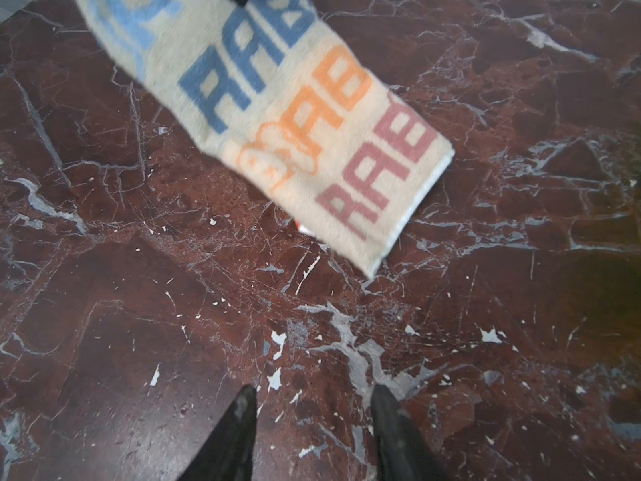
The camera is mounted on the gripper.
- Which object lies further away from the lens, the spot at (373, 347) or the spot at (71, 56)?
A. the spot at (71, 56)
B. the spot at (373, 347)
- A
- So how far is the spot at (289, 316) from the spot at (71, 56)?
A. 5.0 inches
B. 9.1 inches
C. 16.7 inches
D. 2.7 inches
- C
- Could you estimate how far the spot at (241, 27) is from the camera?
A. 14.6 inches
B. 7.2 inches
- B
- The spot at (319, 45) and the spot at (554, 382): distance?
A. 4.7 inches
B. 10.1 inches
C. 6.9 inches
- B
- Need depth of the spot at (319, 45) from the camera.
A. 7.8 inches
B. 1.9 inches
C. 3.9 inches
D. 15.6 inches
- A
- The spot at (289, 316) — depth?
A. 7.5 inches
B. 4.0 inches
C. 14.4 inches
D. 2.1 inches
- A
